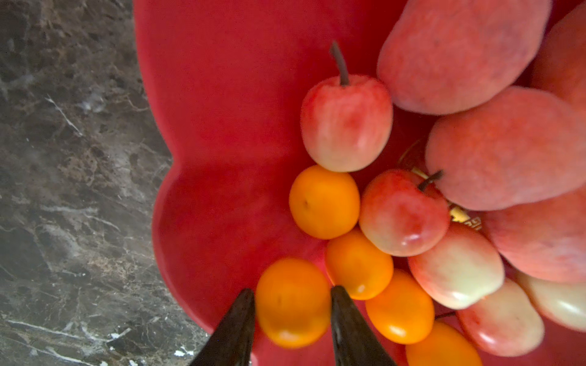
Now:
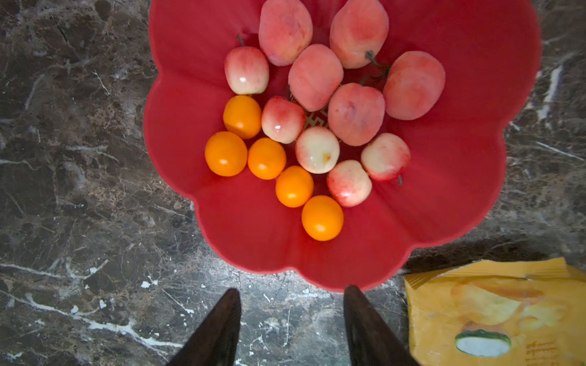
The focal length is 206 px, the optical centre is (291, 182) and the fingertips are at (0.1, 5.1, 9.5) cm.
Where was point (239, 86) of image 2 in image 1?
[333, 158]
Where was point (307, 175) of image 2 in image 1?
[428, 302]
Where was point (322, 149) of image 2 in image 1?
[473, 279]
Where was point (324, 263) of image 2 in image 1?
out of view
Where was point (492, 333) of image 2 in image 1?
out of view
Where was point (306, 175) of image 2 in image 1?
[427, 302]
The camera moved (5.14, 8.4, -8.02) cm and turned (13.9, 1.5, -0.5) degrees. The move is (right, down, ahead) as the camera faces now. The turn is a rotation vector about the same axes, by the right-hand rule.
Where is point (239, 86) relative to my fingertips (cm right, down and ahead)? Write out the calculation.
Match in image 1: (333, 158)
Lens distortion: small
With the camera's turn undone = (333, 158) rotated by (-13.9, -1.5, 0.5) degrees = (327, 209)
Disparity in y = 209 - 86 = 123 px
Pixels from centre = 209 - 182 = 27 px
Depth = (focal length * move down - pixels from centre * move ahead) / disparity = (206 * 8.4 - 27 * (-8.02)) / 123 = (1730.4 - (-216.54)) / 123 = 1946.94 / 123 = 15.8 cm
Right of the camera ~ -4.1 cm
Down from the camera ~ -6.9 cm
From the fingertips = (right, down, depth) - fingertips = (-4.1, -6.9, 15.8) - (0.1, 5.1, 9.5) = (-4.2, -12.0, 6.3) cm
Between the fingers? no
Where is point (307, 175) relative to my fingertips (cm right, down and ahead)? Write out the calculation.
Match in image 1: (428, 302)
Lens distortion: small
With the camera's turn undone = (428, 302) rotated by (-13.9, -1.5, 0.5) degrees = (445, 380)
Disparity in y = 380 - 175 = 205 px
Pixels from centre = 380 - 182 = 198 px
Depth = (focal length * move down - pixels from centre * move ahead) / disparity = (206 * 8.4 - 198 * (-8.02)) / 205 = (1730.4 - (-1587.96)) / 205 = 3318.36 / 205 = 16.2 cm
Right of the camera = (x - centre x) * depth / focal length = (307 - 291) * 16.2 / 206 = 1.3 cm
Down from the camera = (y - centre y) * depth / focal length = (175 - 182) * 16.2 / 206 = -0.6 cm
From the fingertips = (right, down, depth) - fingertips = (1.3, -0.6, 16.2) - (0.1, 5.1, 9.5) = (1.2, -5.7, 6.7) cm
Between the fingers? no
